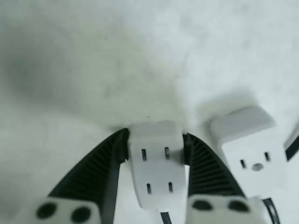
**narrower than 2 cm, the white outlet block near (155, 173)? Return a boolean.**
false

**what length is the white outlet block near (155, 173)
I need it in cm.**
Looks like 5.6 cm.

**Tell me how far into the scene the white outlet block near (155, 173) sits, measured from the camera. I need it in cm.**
Around 12.4 cm.

